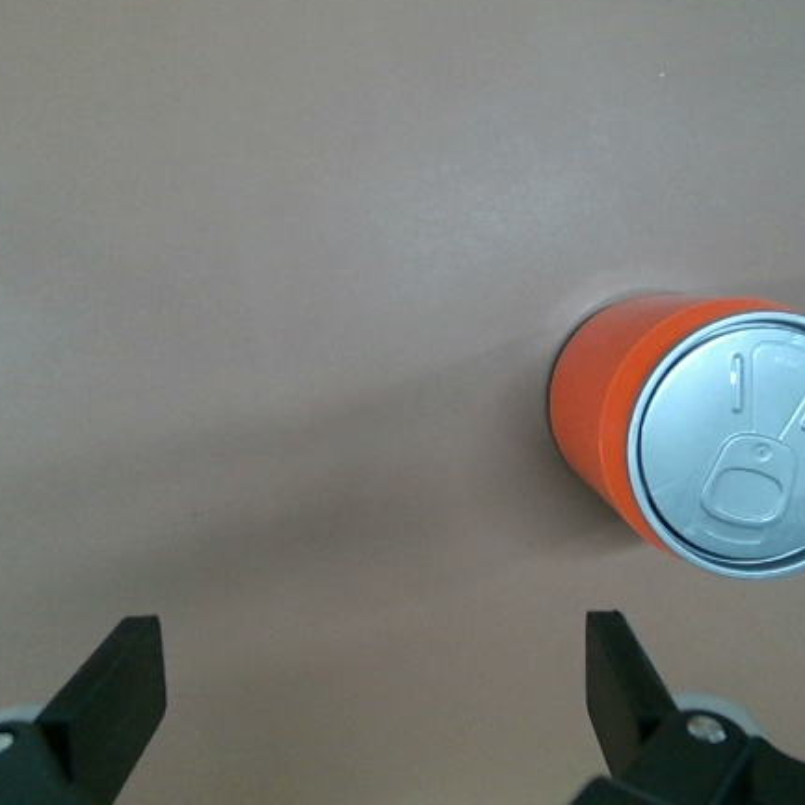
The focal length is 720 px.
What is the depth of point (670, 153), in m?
0.61
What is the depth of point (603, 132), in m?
0.61
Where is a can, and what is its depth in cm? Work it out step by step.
Location: (729, 422)
Opposite edges: (662, 549), (778, 303)
Size in the image = √((778 - 662)² + (549 - 303)²) = 272 px
Real size ≈ 16.6 cm
Distance = focal length · real size / size in the image = 720 · 16.6 / 272 = 43.9 cm
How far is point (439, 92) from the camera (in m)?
0.60
